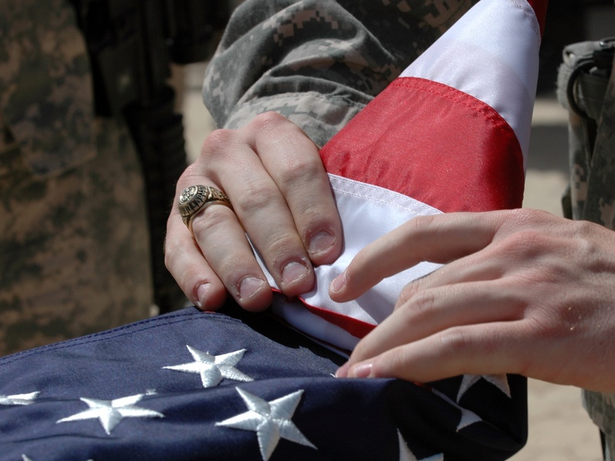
| length (the white embroidered star seen at (113, 411)) | 1.5 inches. |
| the white embroidered star seen at (113, 411)–the gold class ring seen at (199, 201) distance | 5.3 inches. |
| camera range to the gold class ring seen at (199, 201) | 22.8 inches. |
